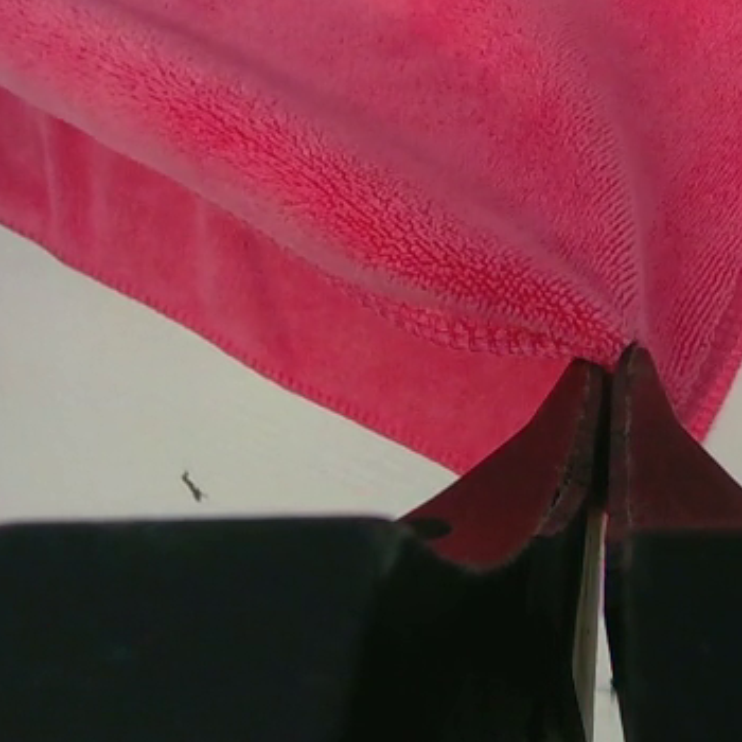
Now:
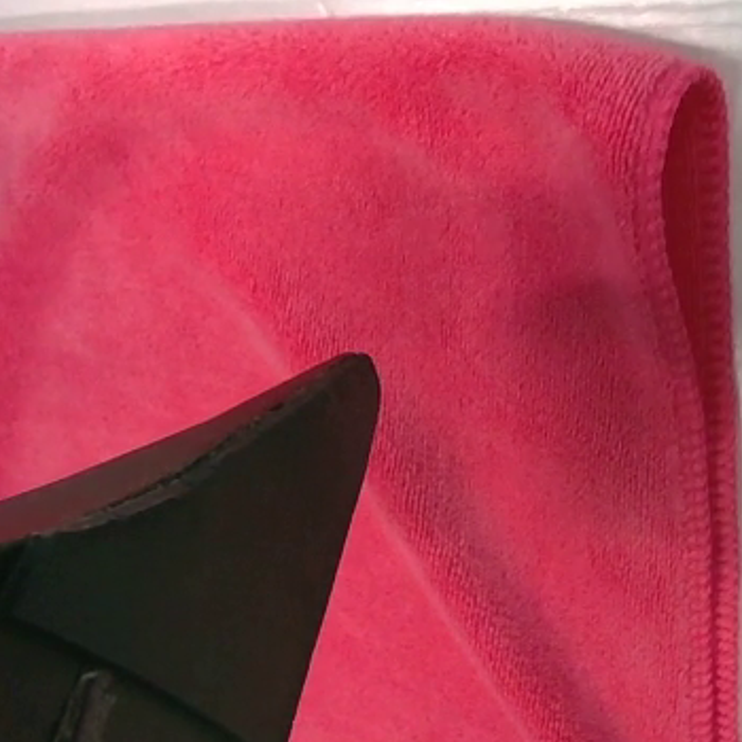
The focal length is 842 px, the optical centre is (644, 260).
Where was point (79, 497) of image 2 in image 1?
on the gripper
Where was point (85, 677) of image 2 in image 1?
on the gripper
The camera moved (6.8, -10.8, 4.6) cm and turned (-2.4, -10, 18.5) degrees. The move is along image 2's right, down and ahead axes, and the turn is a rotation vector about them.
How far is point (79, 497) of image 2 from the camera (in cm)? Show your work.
Match in image 1: it moves with the camera, so can't triangulate
Depth: about 8.3 cm
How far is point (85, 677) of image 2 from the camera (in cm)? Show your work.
Match in image 1: it moves with the camera, so can't triangulate
Depth: about 7.2 cm
